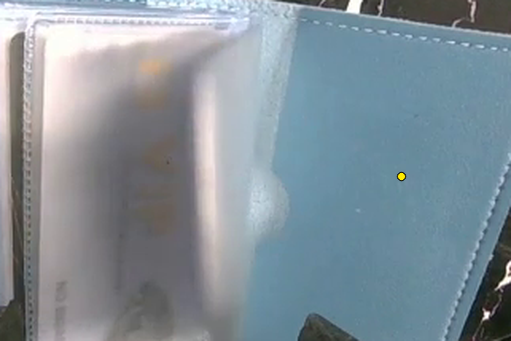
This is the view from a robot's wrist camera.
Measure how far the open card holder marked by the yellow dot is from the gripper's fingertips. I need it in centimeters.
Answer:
7.0
